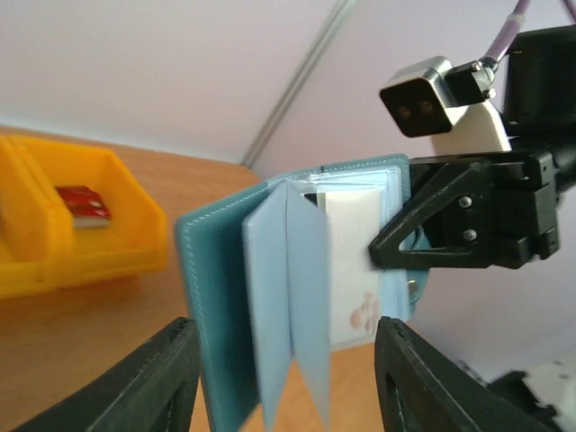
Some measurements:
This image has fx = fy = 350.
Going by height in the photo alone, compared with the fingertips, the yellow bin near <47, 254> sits higher.
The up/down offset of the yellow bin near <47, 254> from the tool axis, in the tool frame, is 9.7 cm down.
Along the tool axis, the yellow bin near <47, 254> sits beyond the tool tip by 19.0 cm.
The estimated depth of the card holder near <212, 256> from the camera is 14.6 cm.
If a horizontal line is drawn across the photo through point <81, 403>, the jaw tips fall above it.
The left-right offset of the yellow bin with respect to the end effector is 21.6 cm to the left.
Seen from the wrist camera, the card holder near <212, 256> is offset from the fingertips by 3.2 cm to the left.
